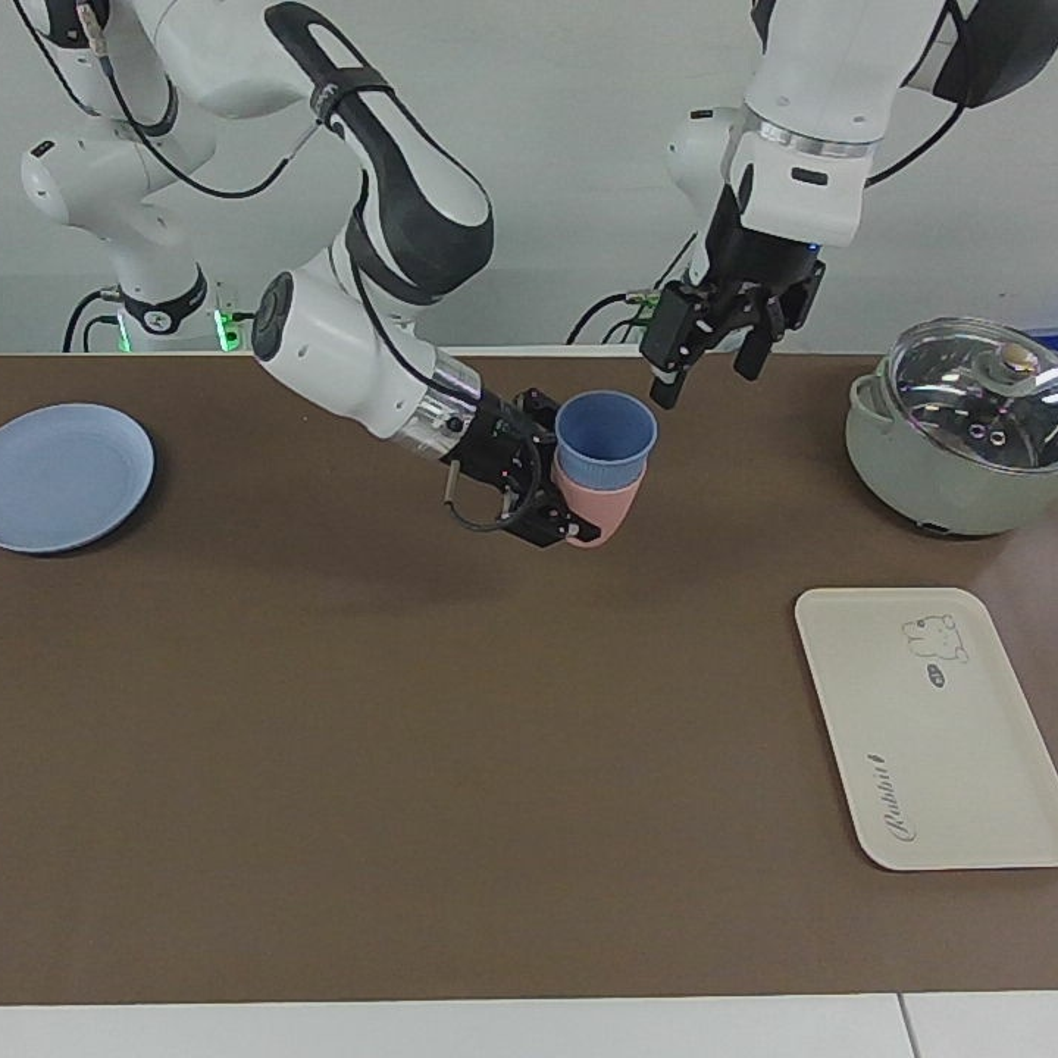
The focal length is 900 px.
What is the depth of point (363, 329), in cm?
67.9
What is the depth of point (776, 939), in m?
0.815
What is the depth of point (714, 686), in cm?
96.5
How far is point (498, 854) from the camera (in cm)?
85.9
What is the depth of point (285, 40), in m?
0.686
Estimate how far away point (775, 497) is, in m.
1.106
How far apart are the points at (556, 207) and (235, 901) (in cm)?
143.1
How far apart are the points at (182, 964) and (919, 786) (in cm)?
72.1
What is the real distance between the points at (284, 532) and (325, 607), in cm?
11.8
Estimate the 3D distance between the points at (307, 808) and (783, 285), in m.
0.630
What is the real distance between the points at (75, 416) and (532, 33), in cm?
98.9
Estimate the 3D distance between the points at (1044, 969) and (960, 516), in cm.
46.9
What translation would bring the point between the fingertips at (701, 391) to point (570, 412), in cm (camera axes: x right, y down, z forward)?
-9.3, 0.7, 7.2
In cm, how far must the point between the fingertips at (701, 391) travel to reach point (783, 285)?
12.4
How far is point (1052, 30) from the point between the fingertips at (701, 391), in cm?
30.2
